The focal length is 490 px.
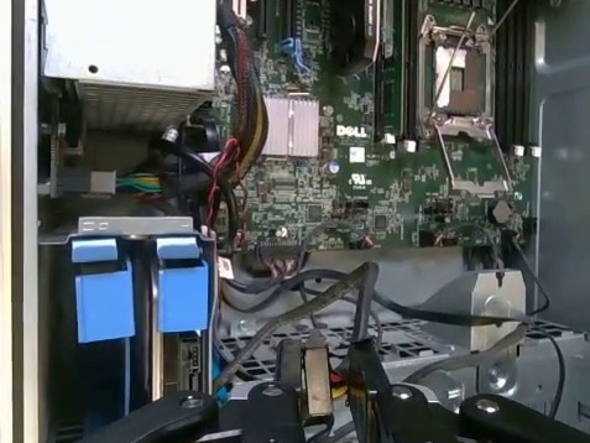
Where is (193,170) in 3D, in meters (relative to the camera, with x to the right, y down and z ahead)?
(-0.059, -0.030, 0.281)

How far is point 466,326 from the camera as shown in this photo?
13.26 inches

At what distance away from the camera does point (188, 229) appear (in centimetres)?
20.0

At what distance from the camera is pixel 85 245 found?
181 millimetres

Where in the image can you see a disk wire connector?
[314,378]

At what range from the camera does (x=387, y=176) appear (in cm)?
39.7

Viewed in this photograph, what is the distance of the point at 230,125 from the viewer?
34.2cm

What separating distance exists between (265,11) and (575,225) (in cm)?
31.6

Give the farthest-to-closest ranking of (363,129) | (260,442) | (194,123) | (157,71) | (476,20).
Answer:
(476,20)
(363,129)
(194,123)
(157,71)
(260,442)

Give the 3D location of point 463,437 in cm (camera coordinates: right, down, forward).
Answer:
(3.7, 4.7, 10.8)

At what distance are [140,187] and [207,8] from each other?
0.355ft

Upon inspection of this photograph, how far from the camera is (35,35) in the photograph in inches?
6.43

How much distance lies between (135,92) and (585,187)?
1.261 ft

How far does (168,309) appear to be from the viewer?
19.9 centimetres

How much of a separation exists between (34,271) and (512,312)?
30.3cm

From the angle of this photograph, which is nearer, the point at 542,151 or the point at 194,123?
the point at 194,123

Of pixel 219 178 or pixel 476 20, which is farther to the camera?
pixel 476 20

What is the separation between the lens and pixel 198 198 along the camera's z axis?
28.7 centimetres
